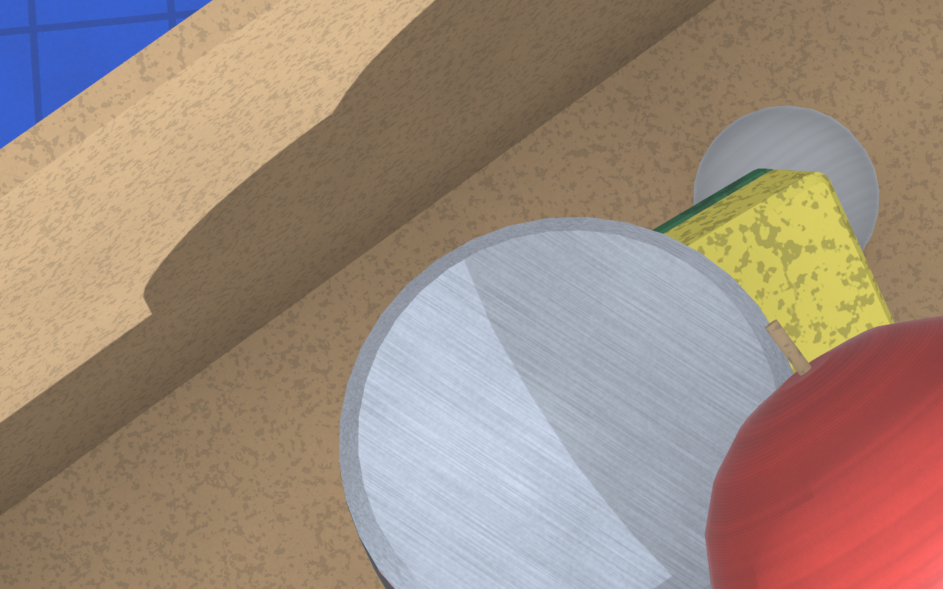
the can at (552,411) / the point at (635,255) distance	0.03 m
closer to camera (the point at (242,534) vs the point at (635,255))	the point at (635,255)
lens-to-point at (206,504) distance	0.78 m
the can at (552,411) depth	0.66 m
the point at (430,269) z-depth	0.67 m
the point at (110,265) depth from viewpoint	0.70 m
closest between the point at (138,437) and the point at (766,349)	the point at (766,349)
